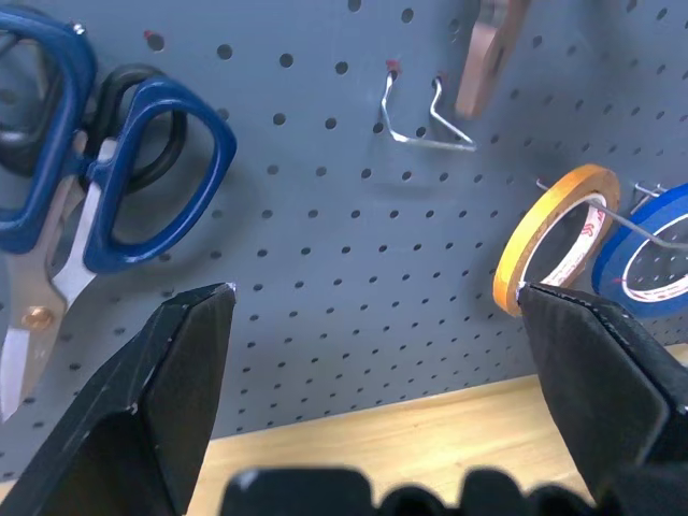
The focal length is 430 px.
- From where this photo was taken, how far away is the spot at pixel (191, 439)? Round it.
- about 3 inches
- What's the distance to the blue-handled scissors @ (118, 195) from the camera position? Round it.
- about 6 inches
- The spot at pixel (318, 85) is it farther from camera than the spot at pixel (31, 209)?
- yep
